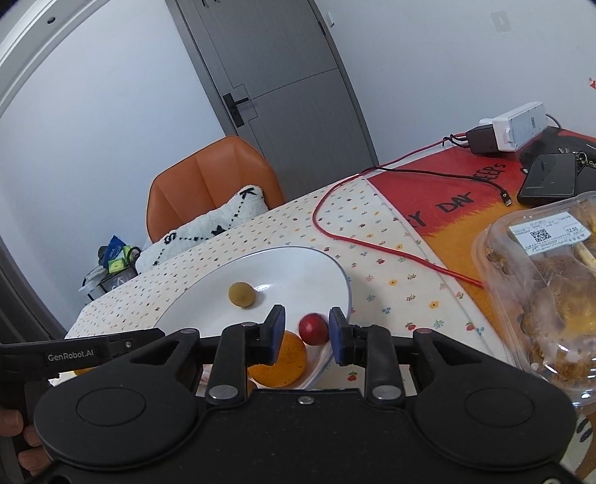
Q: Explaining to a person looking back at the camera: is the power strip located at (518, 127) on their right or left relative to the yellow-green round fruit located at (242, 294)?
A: left
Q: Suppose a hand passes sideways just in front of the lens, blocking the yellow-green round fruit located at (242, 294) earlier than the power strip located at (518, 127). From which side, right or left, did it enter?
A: left
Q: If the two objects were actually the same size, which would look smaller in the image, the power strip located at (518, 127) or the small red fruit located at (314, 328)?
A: the power strip
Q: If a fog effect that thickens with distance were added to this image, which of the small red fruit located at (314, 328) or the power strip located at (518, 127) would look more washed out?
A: the power strip
